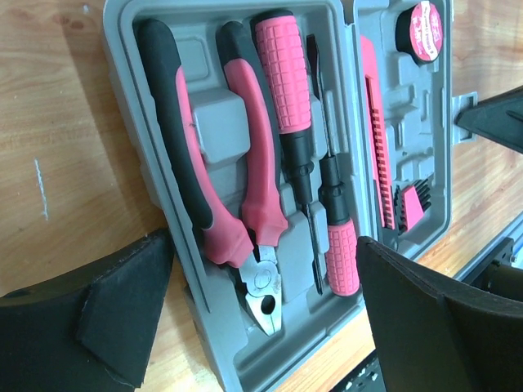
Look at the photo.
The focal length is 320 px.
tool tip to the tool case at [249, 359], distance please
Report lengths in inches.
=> 3.1 in
